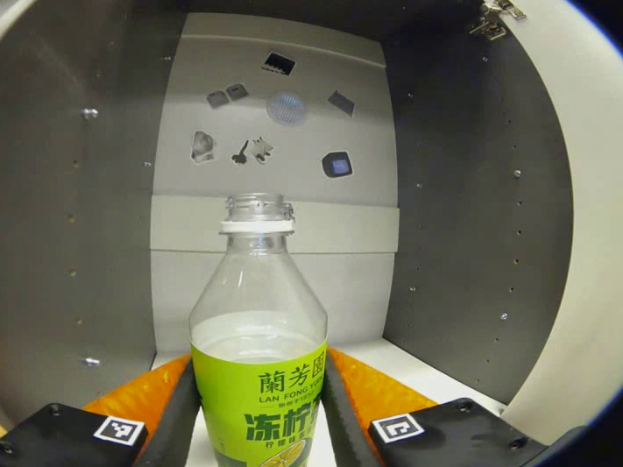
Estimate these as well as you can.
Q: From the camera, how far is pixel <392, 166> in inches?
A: 15.0
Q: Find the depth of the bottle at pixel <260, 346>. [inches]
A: 3.8
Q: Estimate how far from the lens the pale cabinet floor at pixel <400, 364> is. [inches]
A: 12.5
